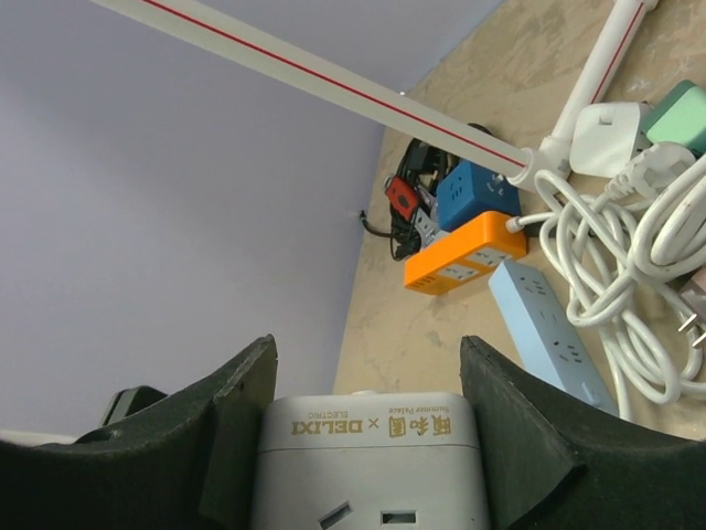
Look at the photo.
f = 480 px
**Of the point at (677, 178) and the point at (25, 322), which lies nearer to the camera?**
the point at (677, 178)

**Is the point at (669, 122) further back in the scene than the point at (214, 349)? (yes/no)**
no

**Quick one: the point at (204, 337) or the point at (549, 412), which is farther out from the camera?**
the point at (204, 337)

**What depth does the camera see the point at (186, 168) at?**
78.5cm

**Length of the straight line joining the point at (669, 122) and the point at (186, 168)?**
67.8cm

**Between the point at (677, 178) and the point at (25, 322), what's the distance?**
75.6cm

